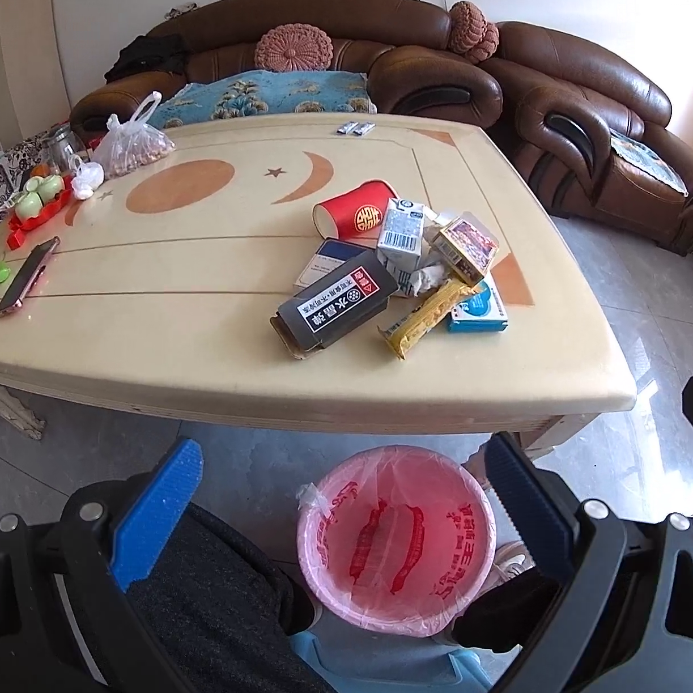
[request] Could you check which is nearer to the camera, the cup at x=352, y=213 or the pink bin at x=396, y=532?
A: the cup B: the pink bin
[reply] A: the cup
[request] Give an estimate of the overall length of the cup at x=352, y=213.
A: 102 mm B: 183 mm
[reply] A: 102 mm
